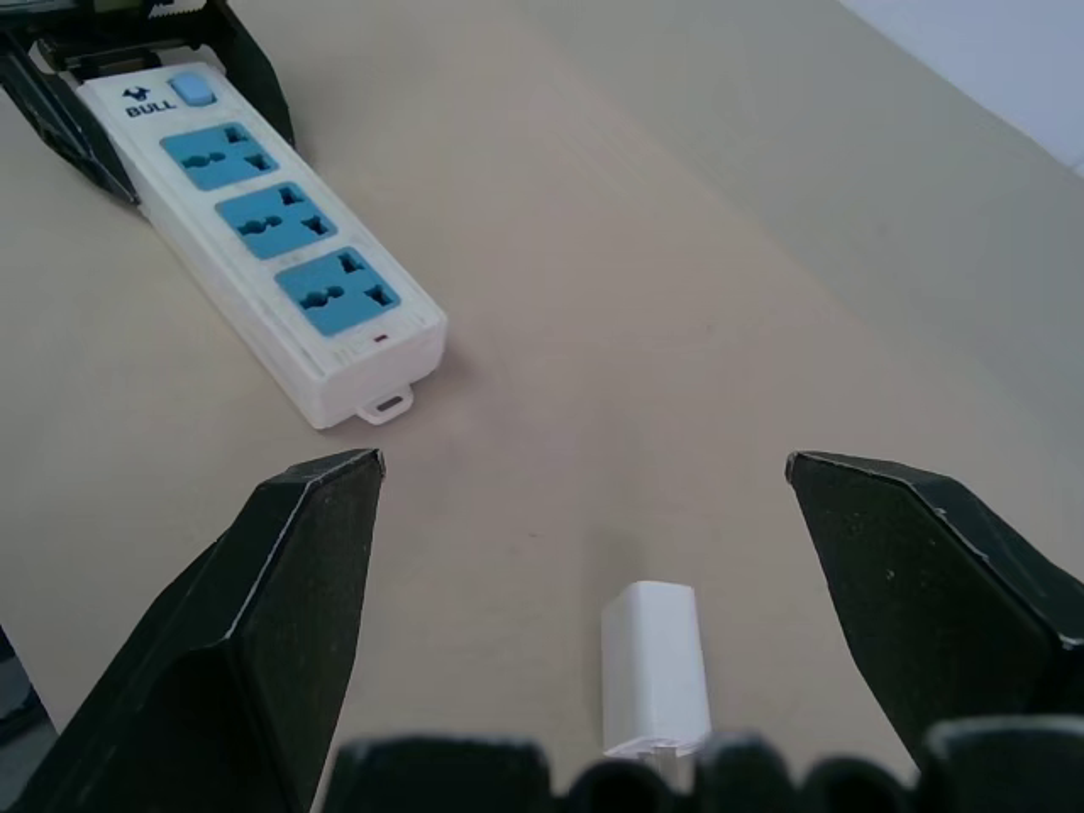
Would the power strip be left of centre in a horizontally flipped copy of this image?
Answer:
No
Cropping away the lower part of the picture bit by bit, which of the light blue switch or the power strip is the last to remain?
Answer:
The light blue switch
